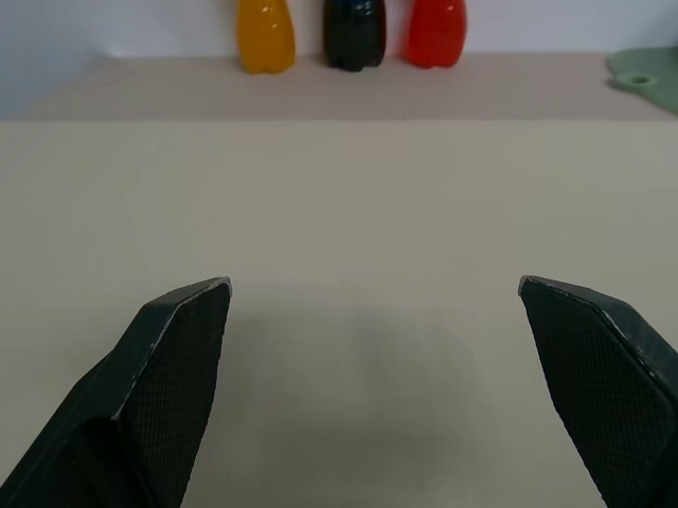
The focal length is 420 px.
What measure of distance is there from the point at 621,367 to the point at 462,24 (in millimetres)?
454

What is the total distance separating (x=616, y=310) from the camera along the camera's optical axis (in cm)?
7.2

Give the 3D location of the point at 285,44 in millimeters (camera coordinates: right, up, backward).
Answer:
(-58, 230, -452)

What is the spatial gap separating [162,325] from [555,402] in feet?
0.259

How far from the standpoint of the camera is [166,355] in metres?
0.068

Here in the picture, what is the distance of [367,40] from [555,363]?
16.86 inches

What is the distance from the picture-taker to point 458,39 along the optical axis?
0.437 m

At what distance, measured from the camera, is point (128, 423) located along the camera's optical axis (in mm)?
57

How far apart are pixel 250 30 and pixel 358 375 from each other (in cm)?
41.9

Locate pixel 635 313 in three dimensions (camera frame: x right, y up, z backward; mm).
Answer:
(51, -10, -71)

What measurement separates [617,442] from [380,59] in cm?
46.5

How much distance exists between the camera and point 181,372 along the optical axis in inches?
2.85

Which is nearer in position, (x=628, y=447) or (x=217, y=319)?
(x=628, y=447)

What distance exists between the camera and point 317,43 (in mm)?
483

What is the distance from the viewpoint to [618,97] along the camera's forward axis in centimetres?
38.3

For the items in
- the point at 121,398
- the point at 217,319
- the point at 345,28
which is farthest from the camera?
the point at 345,28

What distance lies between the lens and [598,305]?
74 mm

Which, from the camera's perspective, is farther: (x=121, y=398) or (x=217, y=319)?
(x=217, y=319)

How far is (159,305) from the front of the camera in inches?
2.94

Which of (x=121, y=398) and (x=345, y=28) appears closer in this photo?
(x=121, y=398)

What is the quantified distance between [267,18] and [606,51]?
38.0cm

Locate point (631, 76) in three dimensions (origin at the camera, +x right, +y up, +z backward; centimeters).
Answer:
(29.2, 18.0, -41.3)

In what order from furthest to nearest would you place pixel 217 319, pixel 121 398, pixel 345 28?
pixel 345 28, pixel 217 319, pixel 121 398
